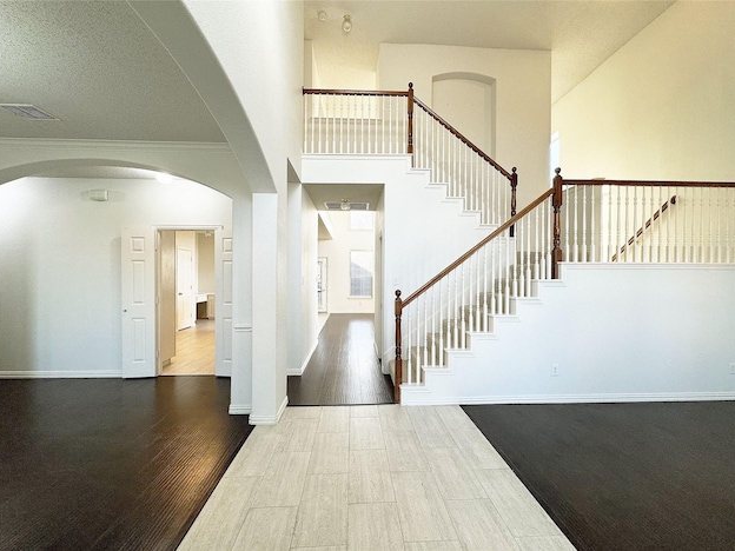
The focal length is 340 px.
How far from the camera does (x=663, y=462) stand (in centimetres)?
260

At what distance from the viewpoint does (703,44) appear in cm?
470

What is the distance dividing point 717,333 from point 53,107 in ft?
22.8

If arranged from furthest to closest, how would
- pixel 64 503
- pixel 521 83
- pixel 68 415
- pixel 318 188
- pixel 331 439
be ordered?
pixel 521 83 > pixel 318 188 > pixel 68 415 > pixel 331 439 > pixel 64 503

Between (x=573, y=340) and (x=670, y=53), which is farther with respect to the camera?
(x=670, y=53)

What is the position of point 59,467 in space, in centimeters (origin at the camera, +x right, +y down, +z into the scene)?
(-231, 145, 258)

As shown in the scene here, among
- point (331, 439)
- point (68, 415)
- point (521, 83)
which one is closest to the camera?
point (331, 439)

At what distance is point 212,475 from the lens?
8.14 ft

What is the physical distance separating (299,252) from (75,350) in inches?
133

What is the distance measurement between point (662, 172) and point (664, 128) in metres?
0.68

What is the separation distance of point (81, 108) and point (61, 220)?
2.77 metres

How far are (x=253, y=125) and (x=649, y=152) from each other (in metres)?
6.32

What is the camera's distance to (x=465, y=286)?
14.0 feet

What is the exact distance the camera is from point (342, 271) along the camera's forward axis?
12085 millimetres

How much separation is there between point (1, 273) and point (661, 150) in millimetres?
9889

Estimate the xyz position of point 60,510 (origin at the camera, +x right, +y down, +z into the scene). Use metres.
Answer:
(-1.89, 1.45, 2.12)

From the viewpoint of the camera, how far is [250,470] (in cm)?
252

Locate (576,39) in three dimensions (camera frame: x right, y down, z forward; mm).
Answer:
(3564, -4020, 5793)

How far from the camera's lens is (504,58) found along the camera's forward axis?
235 inches

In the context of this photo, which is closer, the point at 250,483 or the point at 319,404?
the point at 250,483

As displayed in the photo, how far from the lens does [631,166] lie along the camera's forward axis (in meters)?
5.90

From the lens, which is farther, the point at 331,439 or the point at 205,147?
the point at 205,147

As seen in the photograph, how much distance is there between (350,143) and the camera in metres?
5.44
